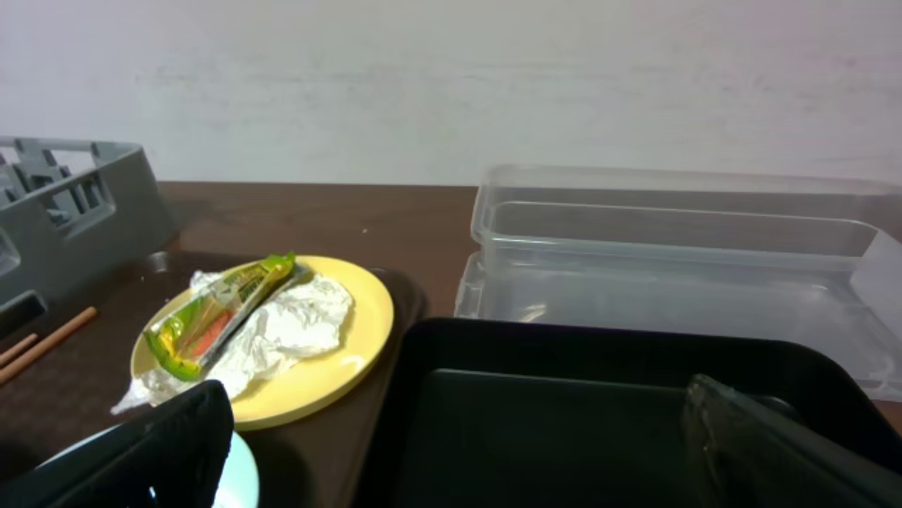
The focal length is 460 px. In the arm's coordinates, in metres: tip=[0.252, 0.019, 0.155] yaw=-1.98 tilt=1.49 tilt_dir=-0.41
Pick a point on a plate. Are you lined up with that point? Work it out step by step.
Plate: at (279, 400)
Spot straight below the gripper: below the image
Error right in the image ≈ -0.116 m
Error up in the image ≈ 0.147 m
Image right, in the arm's axes = (cos(yaw), sin(yaw)) = (cos(-1.98), sin(-1.98)) = (-0.398, -0.917)
Image up, in the arm's axes = (-sin(yaw), cos(yaw)) = (0.917, -0.398)
Move = error right * image right + error up * image up = -0.116 * (-0.398, -0.917) + 0.147 * (0.917, -0.398) = (0.181, 0.048) m
New position = tip + move = (0.252, 0.019) + (0.181, 0.048) = (0.433, 0.067) m
Distance to move = sqrt(0.181^2 + 0.048^2) = 0.187 m
Lined up (within 0.02 m)? 0.187 >= 0.02, so no
